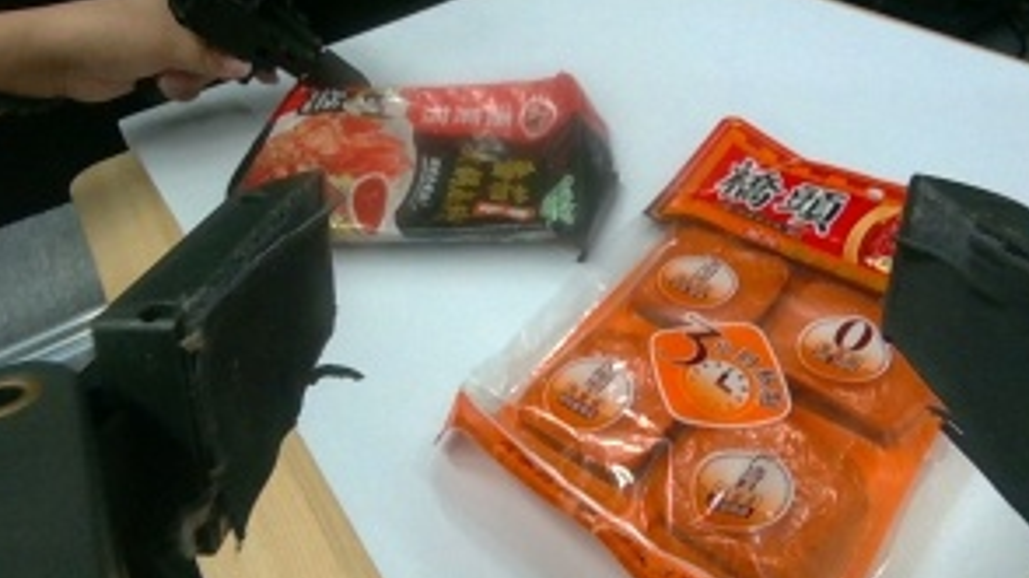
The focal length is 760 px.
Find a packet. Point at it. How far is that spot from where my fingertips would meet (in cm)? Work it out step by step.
Where the fingertips would meet: at (593, 243), depth: about 11.2 cm
Packet: at (477, 159), depth: about 44.9 cm
Ahead = object depth - fingertip depth = 44.9 - 11.2 = 33.7 cm
Right of the fingertips: about -4.1 cm
Down from the fingertips: about -2.5 cm
Total distance = sqrt(ahead^2 + right^2 + down^2) = sqrt(33.7^2 + (-4.1)^2 + (-2.5)^2) = 34.0 cm
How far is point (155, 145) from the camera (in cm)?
53.0
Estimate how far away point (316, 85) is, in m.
0.504
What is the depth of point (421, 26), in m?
0.643
